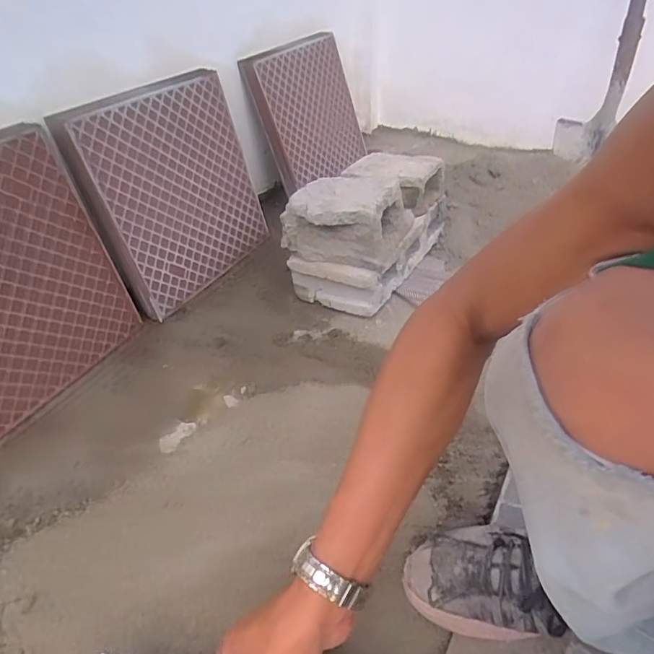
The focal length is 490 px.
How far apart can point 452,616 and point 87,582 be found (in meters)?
0.412

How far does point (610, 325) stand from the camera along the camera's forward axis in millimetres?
204

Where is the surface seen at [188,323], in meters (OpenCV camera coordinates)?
(-0.273, -0.008, 0.965)

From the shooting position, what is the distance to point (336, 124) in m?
1.236

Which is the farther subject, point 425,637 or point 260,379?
point 260,379

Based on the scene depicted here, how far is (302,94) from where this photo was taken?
45.16 inches

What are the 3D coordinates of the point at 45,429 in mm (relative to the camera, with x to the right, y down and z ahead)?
(-446, 163, 779)

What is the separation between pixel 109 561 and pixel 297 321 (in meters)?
0.513

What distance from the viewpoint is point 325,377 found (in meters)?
0.841

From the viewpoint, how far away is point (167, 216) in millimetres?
928

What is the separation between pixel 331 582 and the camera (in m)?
0.368

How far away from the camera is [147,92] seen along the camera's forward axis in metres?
0.870

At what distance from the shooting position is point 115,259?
0.881m

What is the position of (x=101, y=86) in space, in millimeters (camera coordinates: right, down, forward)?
(-448, -478, 975)

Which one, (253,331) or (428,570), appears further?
(253,331)

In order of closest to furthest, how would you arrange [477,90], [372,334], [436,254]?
[372,334], [436,254], [477,90]

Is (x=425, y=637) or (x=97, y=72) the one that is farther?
(x=97, y=72)

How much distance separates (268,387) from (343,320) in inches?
8.51

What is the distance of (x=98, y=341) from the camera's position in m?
0.878

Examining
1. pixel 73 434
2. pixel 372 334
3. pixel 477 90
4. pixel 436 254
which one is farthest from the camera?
pixel 477 90

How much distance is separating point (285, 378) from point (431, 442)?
0.476 m

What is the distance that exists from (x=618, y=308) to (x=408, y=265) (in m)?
0.840

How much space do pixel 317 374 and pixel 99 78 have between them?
2.293 feet
